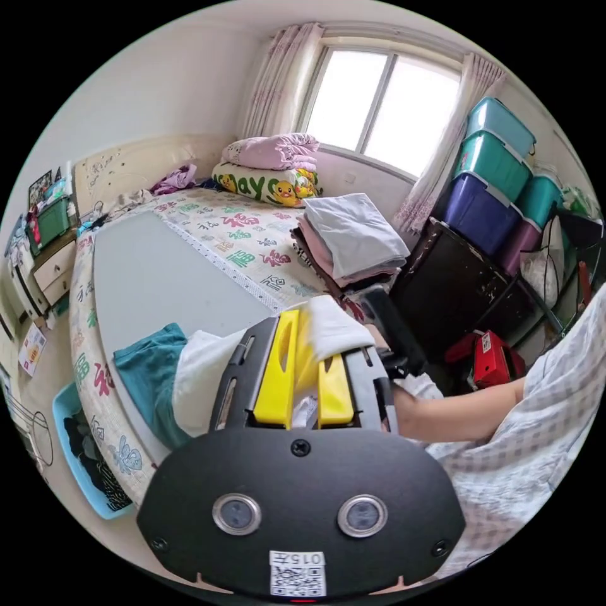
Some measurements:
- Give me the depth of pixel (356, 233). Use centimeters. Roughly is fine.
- Estimated at 59 centimeters.
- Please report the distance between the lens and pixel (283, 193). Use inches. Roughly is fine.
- It's 45 inches away.
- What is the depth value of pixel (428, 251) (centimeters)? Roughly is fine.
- That's 83 centimeters.
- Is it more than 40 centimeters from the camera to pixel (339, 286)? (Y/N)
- Y
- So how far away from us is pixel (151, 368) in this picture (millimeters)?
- Roughly 261 millimeters from the viewpoint.
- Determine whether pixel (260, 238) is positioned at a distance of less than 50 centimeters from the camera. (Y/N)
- N
